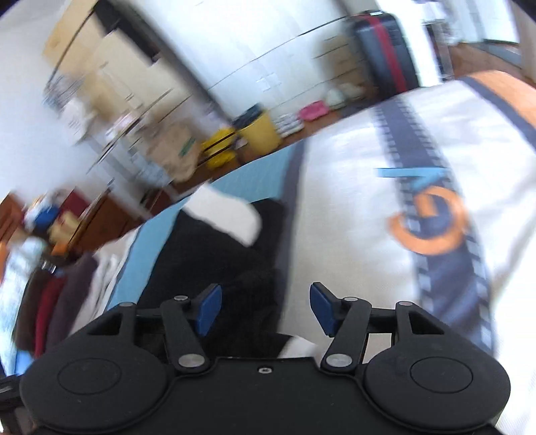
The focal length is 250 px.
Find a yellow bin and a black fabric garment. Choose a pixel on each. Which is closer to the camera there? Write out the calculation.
Yellow bin: at (263, 138), depth ~ 137.0 cm
Black fabric garment: at (198, 256), depth ~ 26.9 cm
Compare the depths: 26.9 < 137.0
Closer: black fabric garment
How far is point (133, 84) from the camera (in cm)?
146.3
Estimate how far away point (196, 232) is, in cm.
29.1
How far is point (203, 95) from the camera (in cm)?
156.4
